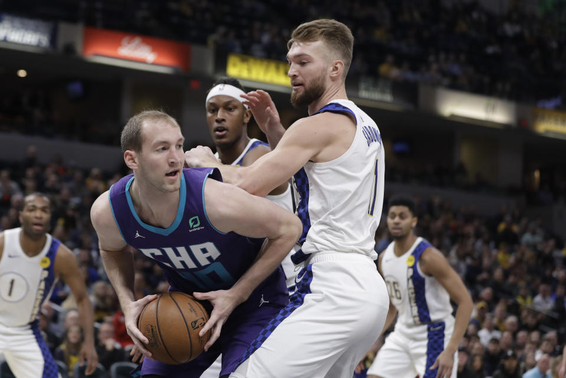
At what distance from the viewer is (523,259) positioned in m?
18.0

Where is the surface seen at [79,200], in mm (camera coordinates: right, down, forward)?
(-3706, 215, 12695)

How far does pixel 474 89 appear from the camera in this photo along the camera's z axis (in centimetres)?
2445

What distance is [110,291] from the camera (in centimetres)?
957

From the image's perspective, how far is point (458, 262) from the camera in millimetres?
15883

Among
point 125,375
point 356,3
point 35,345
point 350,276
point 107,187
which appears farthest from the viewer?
point 356,3

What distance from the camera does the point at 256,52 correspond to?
1983 cm

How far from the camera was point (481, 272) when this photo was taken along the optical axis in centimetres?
1633

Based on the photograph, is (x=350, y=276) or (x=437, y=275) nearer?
(x=350, y=276)

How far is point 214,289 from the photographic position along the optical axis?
3.62 m

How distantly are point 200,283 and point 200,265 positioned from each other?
202mm

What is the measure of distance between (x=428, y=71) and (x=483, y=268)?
953 centimetres

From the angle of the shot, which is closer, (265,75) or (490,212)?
(265,75)

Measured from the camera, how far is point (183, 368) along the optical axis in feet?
11.7

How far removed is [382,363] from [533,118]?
71.2 ft

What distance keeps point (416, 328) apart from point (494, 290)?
1014 cm

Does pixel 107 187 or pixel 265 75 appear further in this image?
pixel 265 75

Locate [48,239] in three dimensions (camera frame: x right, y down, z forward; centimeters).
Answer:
(-209, 45, 621)

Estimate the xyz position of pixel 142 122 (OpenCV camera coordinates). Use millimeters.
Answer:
(-649, -306, 3236)

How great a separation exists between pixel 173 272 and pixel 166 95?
18129mm

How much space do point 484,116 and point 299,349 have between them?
2307 centimetres

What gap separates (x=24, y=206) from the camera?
6.11 metres

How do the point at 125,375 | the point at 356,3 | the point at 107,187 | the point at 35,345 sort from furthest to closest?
the point at 356,3 → the point at 107,187 → the point at 125,375 → the point at 35,345
